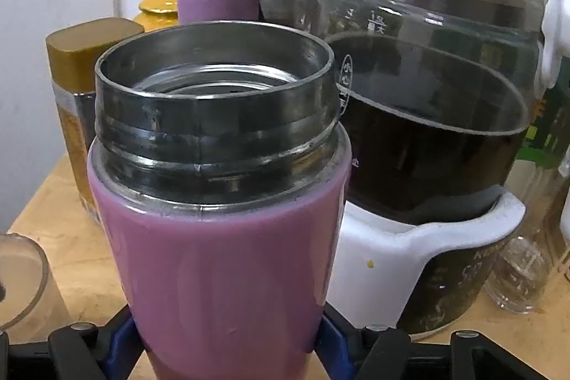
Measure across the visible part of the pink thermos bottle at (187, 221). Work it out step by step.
Physical span ~ 4.4 cm
Endpoints: (102, 221), (339, 221)
Span in pixels = 339 - 102 = 237 px
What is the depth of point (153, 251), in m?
0.07
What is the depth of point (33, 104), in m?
0.64
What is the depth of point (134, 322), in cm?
10.0
